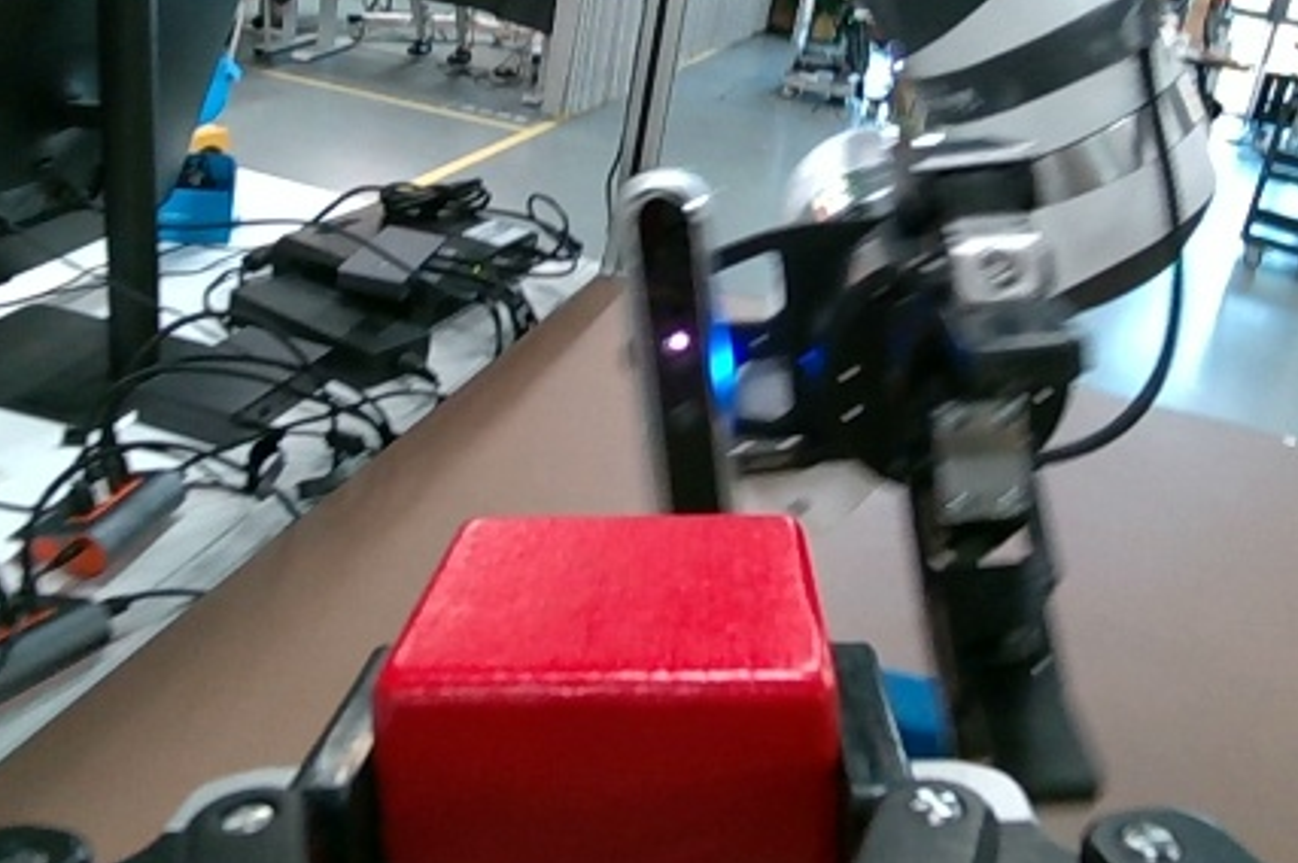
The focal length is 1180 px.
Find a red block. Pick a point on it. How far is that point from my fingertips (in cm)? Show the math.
Where the fingertips would meet: pixel (626, 704), depth: about 16.4 cm
Red block: pixel (606, 703), depth: about 12.4 cm
Forward = object depth - fingertip depth = 12.4 - 16.4 = -4.0 cm
Right of the fingertips: about 0.0 cm
Down from the fingertips: about -1.5 cm
Straight-line distance = sqrt(forward^2 + right^2 + down^2) = sqrt((-4.0)^2 + 0.0^2 + (-1.5)^2) = 4.3 cm
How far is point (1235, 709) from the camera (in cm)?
82.3
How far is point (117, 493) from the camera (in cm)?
78.5
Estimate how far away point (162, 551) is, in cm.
77.5
